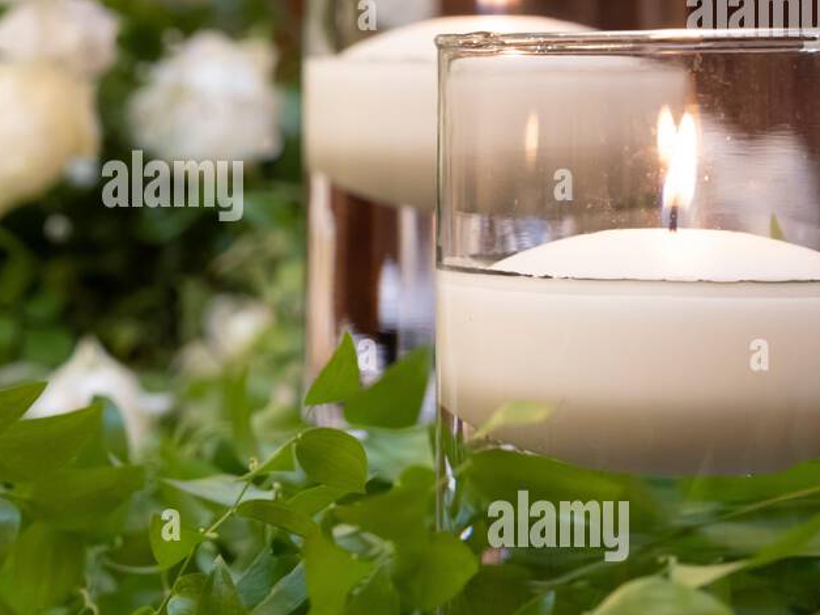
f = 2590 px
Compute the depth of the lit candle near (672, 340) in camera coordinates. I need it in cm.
51.9cm.
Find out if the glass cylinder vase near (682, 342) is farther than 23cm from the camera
Yes.
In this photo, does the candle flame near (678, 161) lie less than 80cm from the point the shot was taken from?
Yes.
